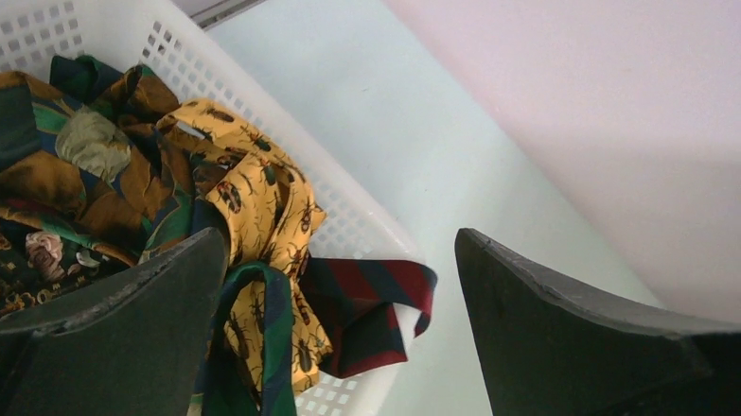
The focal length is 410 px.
What's the left-right separation from the fingertips to the white plastic basket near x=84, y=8? I need it in metres. Answer in a sentence.
For the fingers to line up with the white plastic basket, the hand should shift 0.178 metres left.
How far ahead along the tool axis is the white plastic basket from the TCP? I need it in metres. Answer in a sentence.
Looking down the gripper's axis, the fingertips are behind the white plastic basket by 0.198 metres.
